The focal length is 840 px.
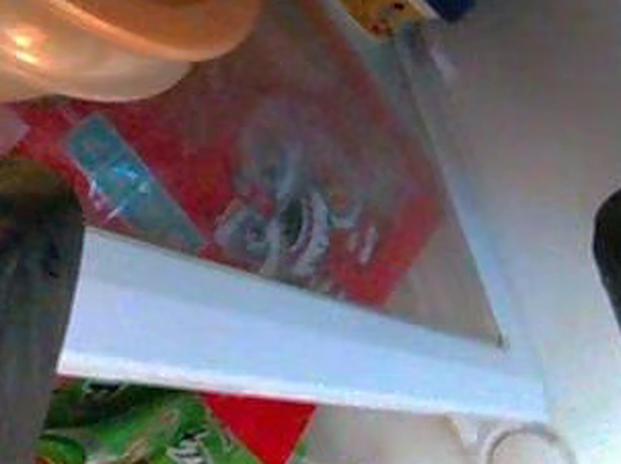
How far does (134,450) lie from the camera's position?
331 mm

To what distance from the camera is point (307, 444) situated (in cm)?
47.9

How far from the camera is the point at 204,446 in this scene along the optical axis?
35.9 centimetres

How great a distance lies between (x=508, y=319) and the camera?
40.1cm

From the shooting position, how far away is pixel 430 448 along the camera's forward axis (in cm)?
44.5

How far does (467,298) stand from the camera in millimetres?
419

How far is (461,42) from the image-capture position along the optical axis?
46.6 cm

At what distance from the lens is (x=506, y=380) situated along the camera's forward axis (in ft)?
1.171
